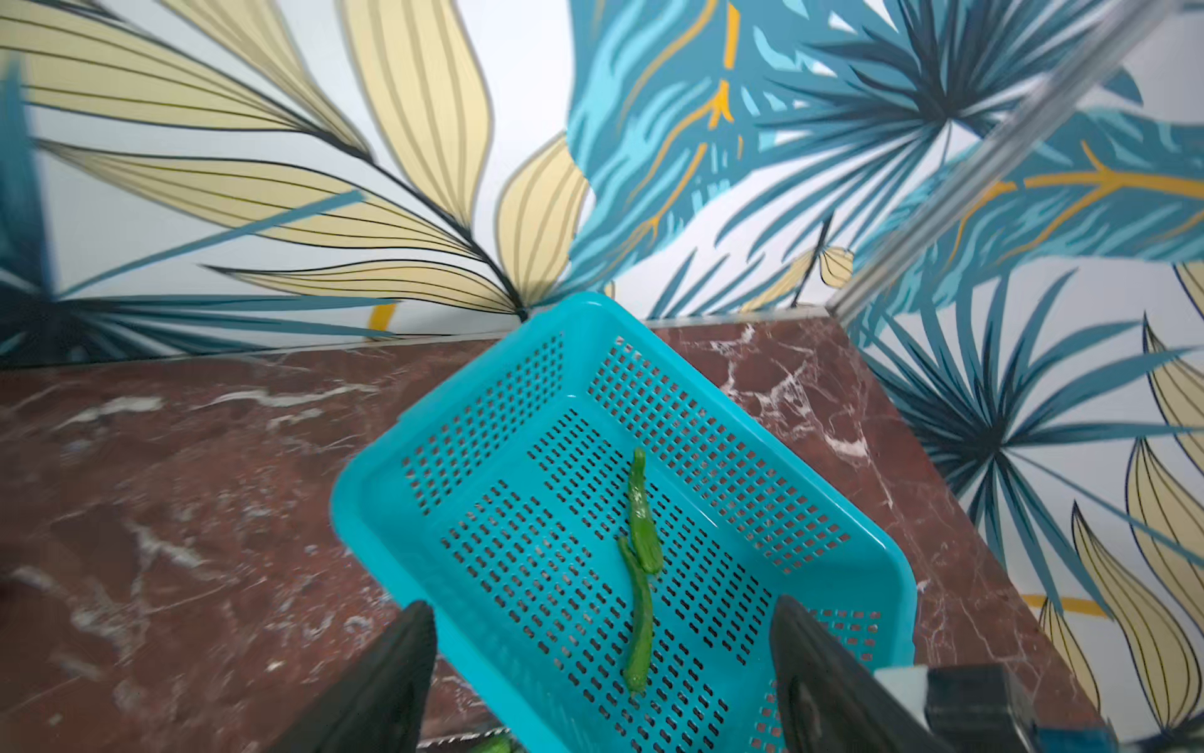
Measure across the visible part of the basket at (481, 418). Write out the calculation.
Physical size ≈ 27.0 cm
Edge pixels: (479, 695), (773, 436)
Size in pixels = √((773 − 479)² + (695 − 436)²) = 392 px
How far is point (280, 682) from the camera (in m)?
0.27
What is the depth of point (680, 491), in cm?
41.8
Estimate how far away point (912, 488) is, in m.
0.53
